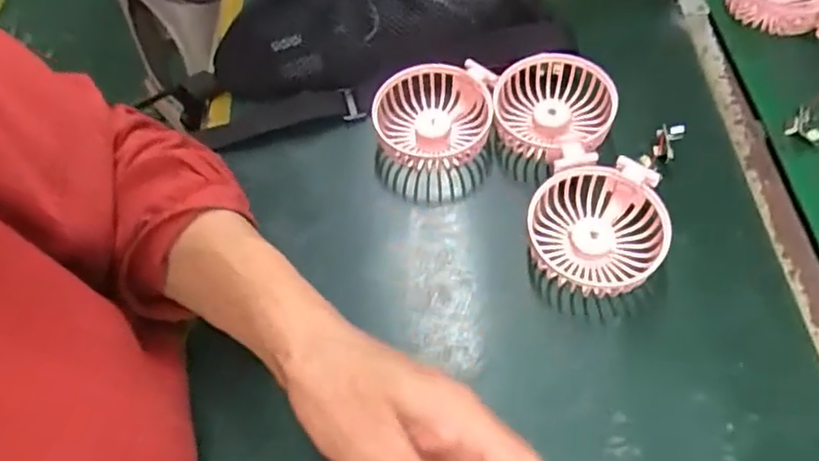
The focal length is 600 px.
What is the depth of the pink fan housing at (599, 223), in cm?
40.7
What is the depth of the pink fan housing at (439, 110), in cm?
46.7
